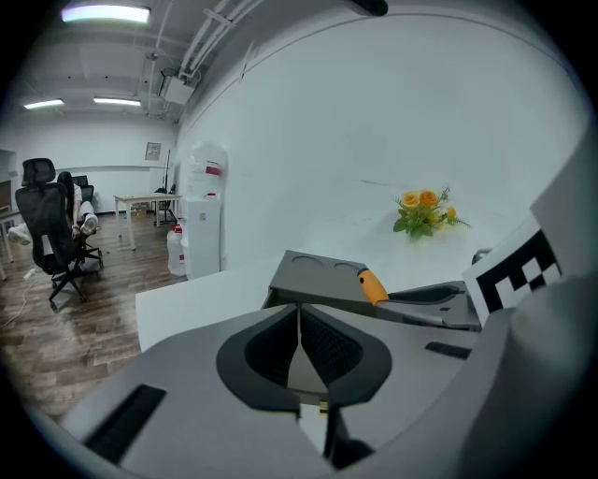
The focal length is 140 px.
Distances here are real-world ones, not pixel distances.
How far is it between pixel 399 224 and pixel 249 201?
825 mm

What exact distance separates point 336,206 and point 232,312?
484 mm

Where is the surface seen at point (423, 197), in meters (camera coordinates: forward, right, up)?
(0.237, 0.270, 0.084)

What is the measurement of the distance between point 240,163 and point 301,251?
2.534ft

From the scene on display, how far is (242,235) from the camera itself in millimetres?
962

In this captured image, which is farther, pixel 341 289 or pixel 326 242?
pixel 326 242

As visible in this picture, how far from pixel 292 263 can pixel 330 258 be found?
11.7cm

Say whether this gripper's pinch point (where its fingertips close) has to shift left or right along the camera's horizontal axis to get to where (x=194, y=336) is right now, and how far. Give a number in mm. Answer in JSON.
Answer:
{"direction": "left", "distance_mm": 63}

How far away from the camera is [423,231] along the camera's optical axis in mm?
266

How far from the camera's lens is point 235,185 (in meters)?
0.961

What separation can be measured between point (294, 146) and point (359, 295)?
0.676 meters

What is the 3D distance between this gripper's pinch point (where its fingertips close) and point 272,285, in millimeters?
132

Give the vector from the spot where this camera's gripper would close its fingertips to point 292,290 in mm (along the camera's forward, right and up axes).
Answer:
(118, -16, -37)

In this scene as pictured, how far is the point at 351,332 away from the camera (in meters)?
0.063

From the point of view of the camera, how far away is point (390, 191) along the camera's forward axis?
0.408 meters

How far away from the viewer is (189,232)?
3.155 ft

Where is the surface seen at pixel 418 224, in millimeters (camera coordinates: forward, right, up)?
(280, 292, 31)

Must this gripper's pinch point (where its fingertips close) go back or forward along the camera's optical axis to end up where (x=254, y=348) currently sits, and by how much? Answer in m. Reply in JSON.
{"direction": "back", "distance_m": 0.051}

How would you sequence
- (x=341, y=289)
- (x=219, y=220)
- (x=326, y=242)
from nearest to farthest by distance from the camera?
1. (x=341, y=289)
2. (x=326, y=242)
3. (x=219, y=220)

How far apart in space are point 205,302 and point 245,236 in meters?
0.768

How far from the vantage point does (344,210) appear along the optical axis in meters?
0.515

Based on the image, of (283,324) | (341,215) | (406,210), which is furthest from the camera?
(341,215)

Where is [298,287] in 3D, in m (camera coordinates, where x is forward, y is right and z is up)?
(0.238, 0.001, -0.089)

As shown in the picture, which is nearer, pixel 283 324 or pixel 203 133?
pixel 283 324

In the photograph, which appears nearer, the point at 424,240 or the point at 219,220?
the point at 424,240

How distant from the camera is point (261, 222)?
0.820 m

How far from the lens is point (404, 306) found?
0.112 metres
